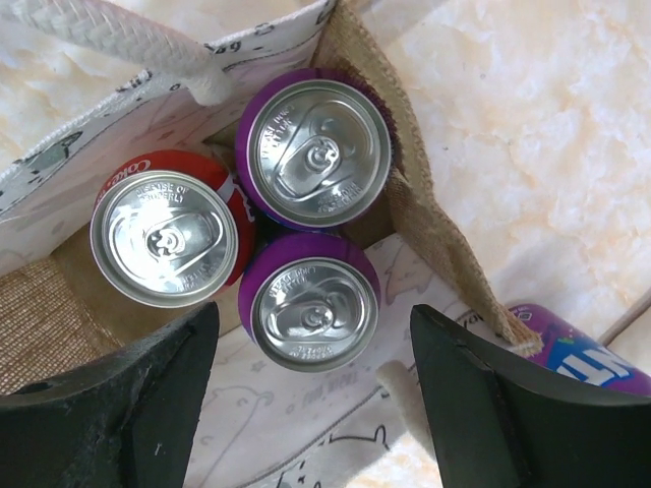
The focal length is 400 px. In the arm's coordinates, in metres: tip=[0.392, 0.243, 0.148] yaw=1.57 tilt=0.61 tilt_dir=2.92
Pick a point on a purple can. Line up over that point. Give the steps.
Purple can: pixel (308, 300)
Where the gripper would land: (310, 286)
Gap right in the picture ~ -0.001 m
Gap up in the picture ~ -0.006 m
Picture right, in the arm's axes = (cos(yaw), sin(yaw)) = (cos(1.57), sin(1.57)) = (0.001, 1.000)
Picture up, in the arm's axes = (-sin(yaw), cos(yaw)) = (-1.000, 0.001)
Move = gap right * picture right + gap up * picture up = -0.001 * (0.001, 1.000) + (-0.006) * (-1.000, 0.001) = (0.006, -0.001) m
New position = tip + move = (0.392, 0.243) + (0.006, -0.001) = (0.398, 0.242) m
Distance to move = sqrt(0.006**2 + (-0.001)**2) = 0.006 m
Lined up before the move (within 0.02 m)? 0.006 < 0.02, so yes
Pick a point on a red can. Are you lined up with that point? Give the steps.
Red can: pixel (211, 172)
Where the gripper would land: (310, 286)
Gap right in the picture ~ -0.038 m
Gap up in the picture ~ 0.046 m
Picture right, in the arm's axes = (cos(yaw), sin(yaw)) = (cos(1.57), sin(1.57)) = (0.001, 1.000)
Picture up, in the arm's axes = (-sin(yaw), cos(yaw)) = (-1.000, 0.001)
Move = gap right * picture right + gap up * picture up = -0.038 * (0.001, 1.000) + 0.046 * (-1.000, 0.001) = (-0.046, -0.038) m
New position = tip + move = (0.392, 0.243) + (-0.046, -0.038) = (0.346, 0.205) m
Distance to move = sqrt((-0.046)**2 + (-0.038)**2) = 0.060 m
Lined up (within 0.02 m)? 0.060 >= 0.02, so no
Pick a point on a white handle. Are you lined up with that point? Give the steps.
White handle: pixel (100, 25)
Where the gripper would land: (310, 286)
Gap right in the picture ~ -0.047 m
Gap up in the picture ~ 0.080 m
Picture right, in the arm's axes = (cos(yaw), sin(yaw)) = (cos(1.57), sin(1.57)) = (0.001, 1.000)
Picture up, in the arm's axes = (-sin(yaw), cos(yaw)) = (-1.000, 0.001)
Move = gap right * picture right + gap up * picture up = -0.047 * (0.001, 1.000) + 0.080 * (-1.000, 0.001) = (-0.080, -0.047) m
New position = tip + move = (0.392, 0.243) + (-0.080, -0.047) = (0.312, 0.196) m
Distance to move = sqrt((-0.080)**2 + (-0.047)**2) = 0.093 m
Lined up (within 0.02 m)? 0.093 >= 0.02, so no
